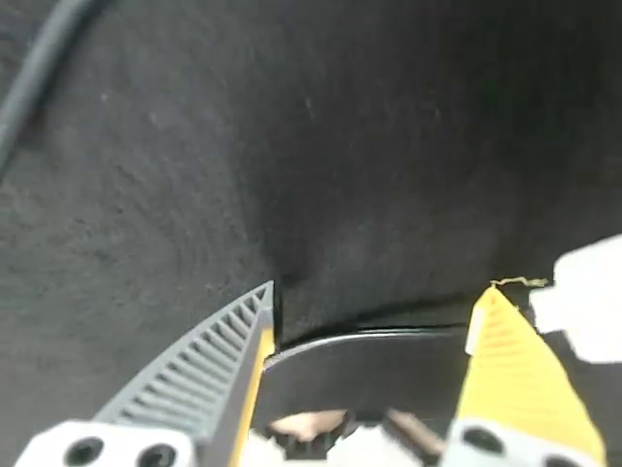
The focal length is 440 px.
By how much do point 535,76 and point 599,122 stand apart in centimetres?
2.0

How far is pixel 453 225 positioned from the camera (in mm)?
115

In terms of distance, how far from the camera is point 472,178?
0.105m

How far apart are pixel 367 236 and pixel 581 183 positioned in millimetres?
52

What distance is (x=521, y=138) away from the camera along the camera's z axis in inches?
3.87

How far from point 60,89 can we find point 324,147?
0.057m

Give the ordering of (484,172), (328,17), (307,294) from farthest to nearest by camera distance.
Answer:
(307,294) > (484,172) > (328,17)

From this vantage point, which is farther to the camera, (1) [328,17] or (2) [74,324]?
(2) [74,324]

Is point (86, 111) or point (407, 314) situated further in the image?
point (407, 314)

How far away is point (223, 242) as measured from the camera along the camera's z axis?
0.120m

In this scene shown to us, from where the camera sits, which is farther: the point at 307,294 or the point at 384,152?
the point at 307,294

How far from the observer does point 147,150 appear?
0.102m

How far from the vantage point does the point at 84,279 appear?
0.428 ft

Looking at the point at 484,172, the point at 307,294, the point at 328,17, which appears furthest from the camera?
the point at 307,294

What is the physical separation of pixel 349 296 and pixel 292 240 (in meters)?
0.028

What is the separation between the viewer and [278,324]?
12.2 centimetres

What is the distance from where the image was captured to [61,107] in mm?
95

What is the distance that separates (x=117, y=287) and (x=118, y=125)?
2.17 inches

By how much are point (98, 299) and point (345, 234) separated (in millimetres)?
79

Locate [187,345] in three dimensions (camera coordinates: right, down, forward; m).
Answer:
(-0.025, 0.026, 0.099)

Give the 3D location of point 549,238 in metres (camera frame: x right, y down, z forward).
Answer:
(0.066, 0.003, 0.118)

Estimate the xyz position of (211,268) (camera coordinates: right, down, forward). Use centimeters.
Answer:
(-2.6, 1.1, 12.7)

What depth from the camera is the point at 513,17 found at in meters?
0.082
